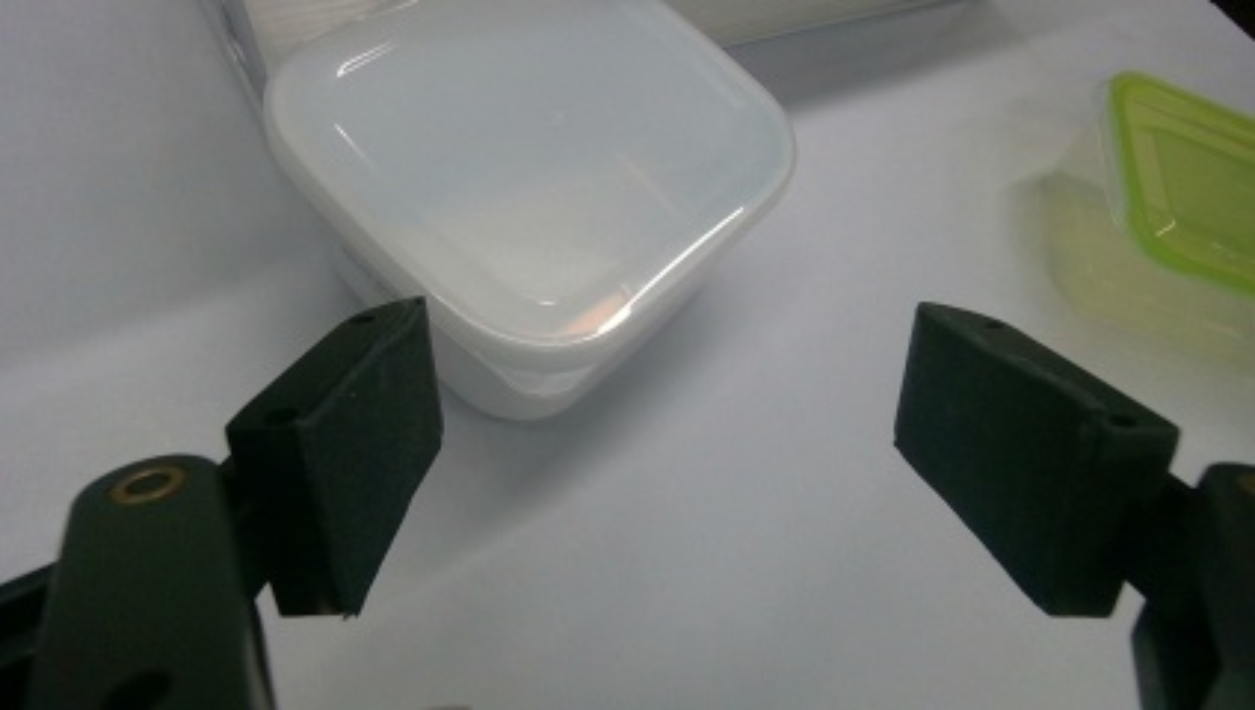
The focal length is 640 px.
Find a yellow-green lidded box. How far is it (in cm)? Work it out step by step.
Location: (1185, 178)
Edge pixels: (1151, 78), (1151, 332)
Apparent span = 332 - 78 = 254 px
True span: about 11.3 cm
Depth = focal length * true span / apparent span = 640 * 11.3 / 254 = 28.5 cm
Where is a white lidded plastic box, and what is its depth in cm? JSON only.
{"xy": [531, 178], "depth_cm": 16.1}
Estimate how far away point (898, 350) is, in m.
0.251
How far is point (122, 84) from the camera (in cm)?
21.3
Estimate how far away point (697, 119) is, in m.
0.184
